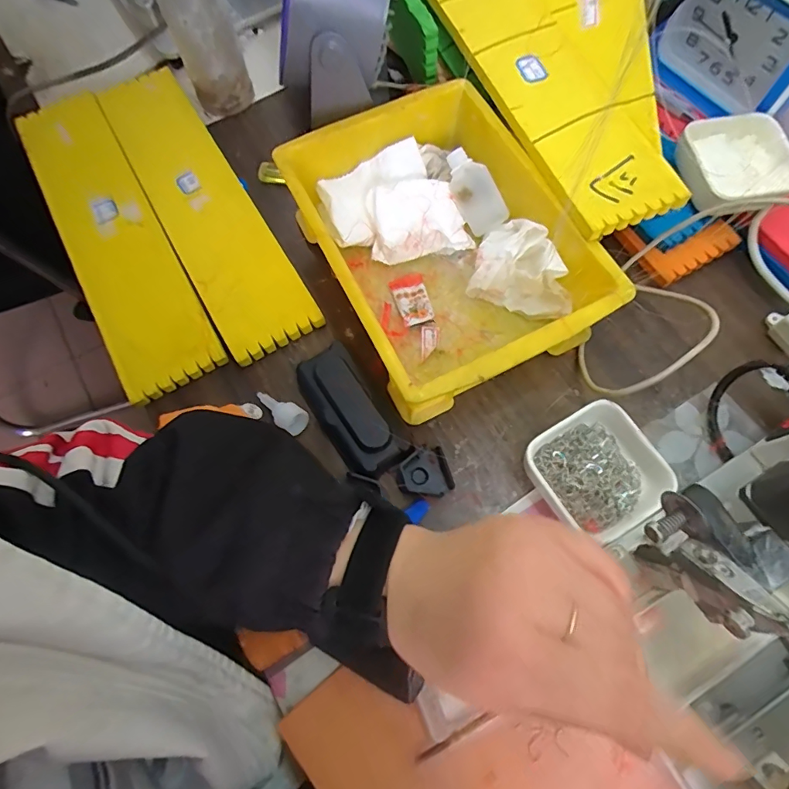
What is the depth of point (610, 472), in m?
0.315
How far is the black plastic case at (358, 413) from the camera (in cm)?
34.8
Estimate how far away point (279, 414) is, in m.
0.345
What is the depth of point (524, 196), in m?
0.333
